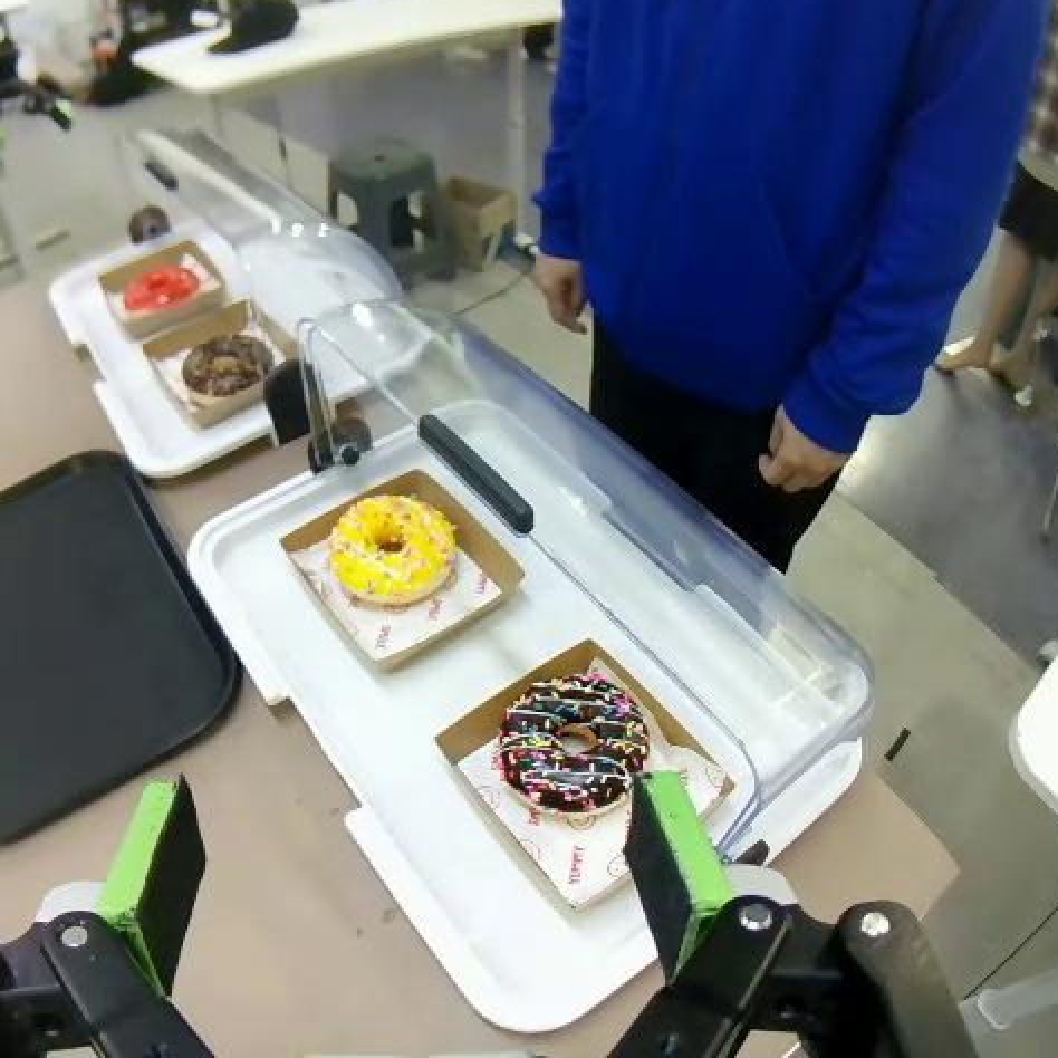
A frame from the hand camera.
> Suppose the image is mirrored so that its left and right trade places. Is the black tray at 65,655 then on the right or left side?
Right
> If this image were split down the middle into two tiles, which tile would hold the black tray at 65,655, left or right?
Left
